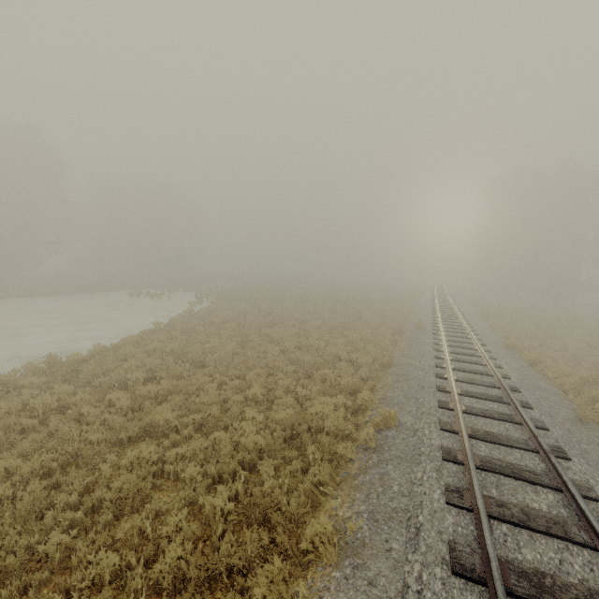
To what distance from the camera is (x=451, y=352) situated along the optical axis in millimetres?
13648

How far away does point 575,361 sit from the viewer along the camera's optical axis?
1438 centimetres

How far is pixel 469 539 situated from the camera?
4.35 m

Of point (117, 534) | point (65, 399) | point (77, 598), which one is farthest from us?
point (65, 399)

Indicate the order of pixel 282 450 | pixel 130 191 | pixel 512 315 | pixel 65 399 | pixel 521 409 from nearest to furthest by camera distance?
pixel 282 450, pixel 521 409, pixel 65 399, pixel 512 315, pixel 130 191

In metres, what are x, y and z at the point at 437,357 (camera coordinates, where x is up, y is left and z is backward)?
(-2.49, -5.88, -12.76)

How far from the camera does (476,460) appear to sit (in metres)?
6.06

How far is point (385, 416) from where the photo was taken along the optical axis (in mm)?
7645

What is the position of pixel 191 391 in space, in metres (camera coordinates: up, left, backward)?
(-2.94, 3.45, -9.56)

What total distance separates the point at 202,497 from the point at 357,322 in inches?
625

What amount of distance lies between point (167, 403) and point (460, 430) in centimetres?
806

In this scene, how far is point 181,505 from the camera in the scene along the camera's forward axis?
17.3 feet

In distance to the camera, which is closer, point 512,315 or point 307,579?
point 307,579

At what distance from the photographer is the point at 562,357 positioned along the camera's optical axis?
49.5 feet

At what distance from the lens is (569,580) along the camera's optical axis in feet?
12.4

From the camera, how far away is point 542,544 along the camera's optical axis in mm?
4328

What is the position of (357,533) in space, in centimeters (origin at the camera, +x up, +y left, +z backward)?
(-356, -89, -455)

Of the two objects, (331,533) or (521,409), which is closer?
(331,533)

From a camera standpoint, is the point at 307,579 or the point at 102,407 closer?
the point at 307,579
